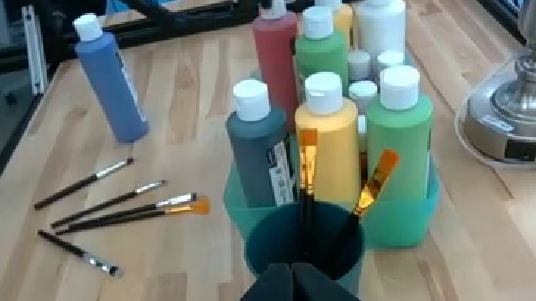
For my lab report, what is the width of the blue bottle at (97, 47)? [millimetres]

45 millimetres.

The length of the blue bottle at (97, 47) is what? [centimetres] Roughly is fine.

17 centimetres.

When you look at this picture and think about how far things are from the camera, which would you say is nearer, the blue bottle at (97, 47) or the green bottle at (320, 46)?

The green bottle.

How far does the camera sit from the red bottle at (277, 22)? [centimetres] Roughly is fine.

50 centimetres.

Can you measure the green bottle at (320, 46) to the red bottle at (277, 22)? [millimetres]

76 millimetres.

